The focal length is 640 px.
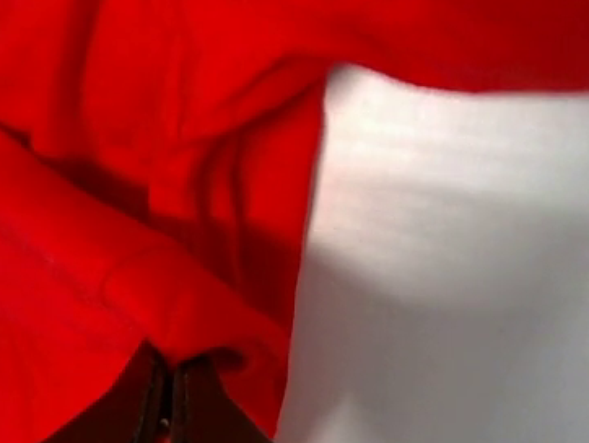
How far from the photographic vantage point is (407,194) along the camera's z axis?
16.3 cm

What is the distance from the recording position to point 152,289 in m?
0.133

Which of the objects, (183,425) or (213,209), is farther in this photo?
(213,209)

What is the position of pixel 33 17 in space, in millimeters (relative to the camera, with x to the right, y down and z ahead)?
(-76, -60, 181)

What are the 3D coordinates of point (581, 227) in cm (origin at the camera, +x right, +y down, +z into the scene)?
(6.2, 0.2, 14.9)

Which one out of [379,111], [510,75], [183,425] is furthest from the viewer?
[379,111]

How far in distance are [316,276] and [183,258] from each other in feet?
0.159

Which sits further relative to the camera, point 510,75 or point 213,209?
point 213,209

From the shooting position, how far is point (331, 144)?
0.168 metres

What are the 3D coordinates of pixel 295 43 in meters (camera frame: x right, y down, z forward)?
(0.000, -0.040, 0.149)

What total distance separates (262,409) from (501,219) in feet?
0.271

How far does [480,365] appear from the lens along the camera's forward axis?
0.168 meters

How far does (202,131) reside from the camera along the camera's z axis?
161 mm

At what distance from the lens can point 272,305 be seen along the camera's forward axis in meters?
0.181

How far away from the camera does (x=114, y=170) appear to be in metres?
0.186

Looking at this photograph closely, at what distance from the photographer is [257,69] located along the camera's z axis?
15.2 centimetres

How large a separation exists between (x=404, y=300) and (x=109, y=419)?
3.96 inches

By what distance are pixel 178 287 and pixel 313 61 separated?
2.43 inches

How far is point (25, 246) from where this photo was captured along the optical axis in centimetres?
17.6

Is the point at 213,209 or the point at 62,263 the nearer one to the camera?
the point at 62,263

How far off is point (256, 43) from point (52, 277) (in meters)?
0.091

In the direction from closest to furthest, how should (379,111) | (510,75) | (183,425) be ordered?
(183,425), (510,75), (379,111)
